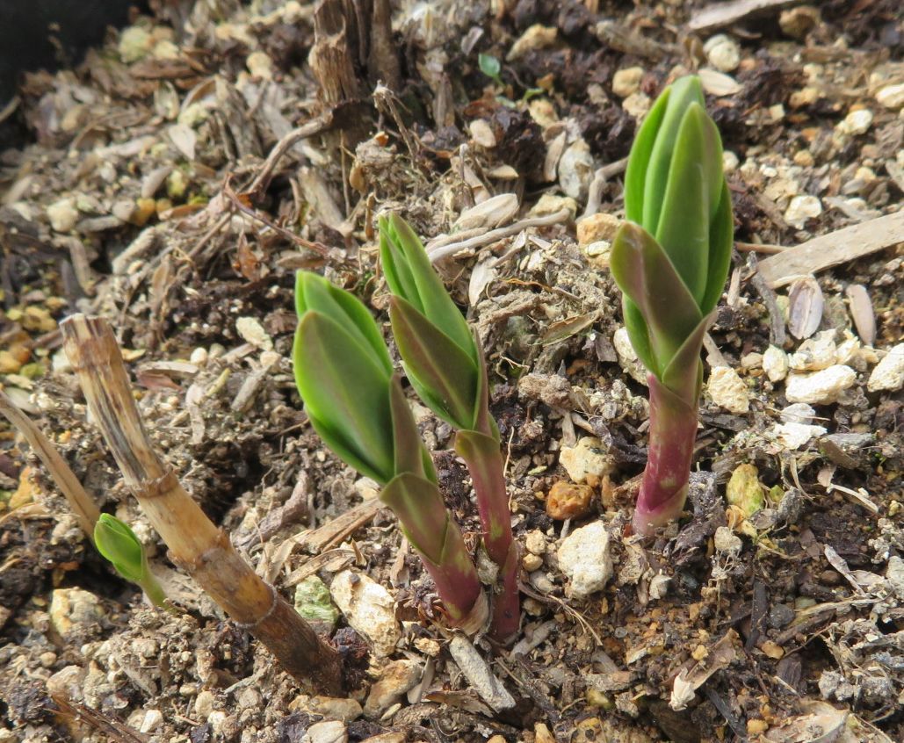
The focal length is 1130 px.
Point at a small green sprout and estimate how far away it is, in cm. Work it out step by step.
Position in the image: (672, 278)
Edge pixels: (661, 524), (679, 80)
Size in pixels = sqrt((679 - 661)^2 + (524 - 80)^2) = 444 px
True size: about 5.7 cm
Depth = focal length * true size / size in pixels = 1130 * 5.7 / 444 = 14.5 cm
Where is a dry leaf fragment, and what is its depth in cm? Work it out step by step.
Position in the image: (703, 670)
Edge pixels: (668, 705), (737, 632)
Size in pixels = sqrt((737 - 668)^2 + (705 - 632)^2) = 100 px
True size: about 1.5 cm
Depth = focal length * true size / size in pixels = 1130 * 1.5 / 100 = 16.9 cm
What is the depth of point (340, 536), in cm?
20.2
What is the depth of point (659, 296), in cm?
14.2
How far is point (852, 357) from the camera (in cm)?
19.7
